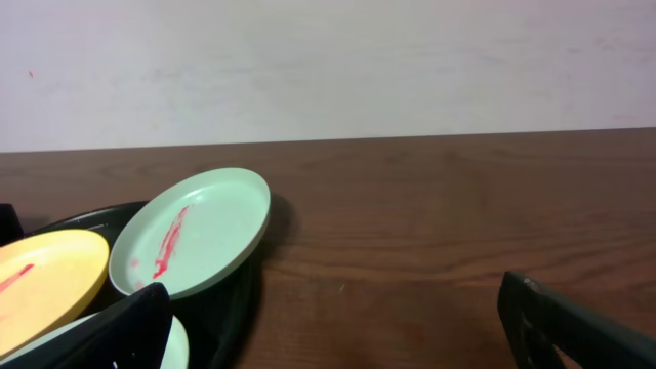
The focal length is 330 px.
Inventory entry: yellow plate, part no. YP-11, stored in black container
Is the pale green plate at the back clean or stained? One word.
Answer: Stained
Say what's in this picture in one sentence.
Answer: Plates with a few red smears sit in a black rack or tub on a dark wooden surface, with black gripper fingers at the bottom edge.
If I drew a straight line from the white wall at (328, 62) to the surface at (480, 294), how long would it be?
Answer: 41 centimeters
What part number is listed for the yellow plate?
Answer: YP-11
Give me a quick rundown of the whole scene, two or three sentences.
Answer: A brown wood-grain surface runs back to a plain whitish wall. On the left, a black container holds pale green and yellow plates, some with red marks. Black gripper fingers poke in at the lower left and lower right, and the right side of the surface is mostly clear.
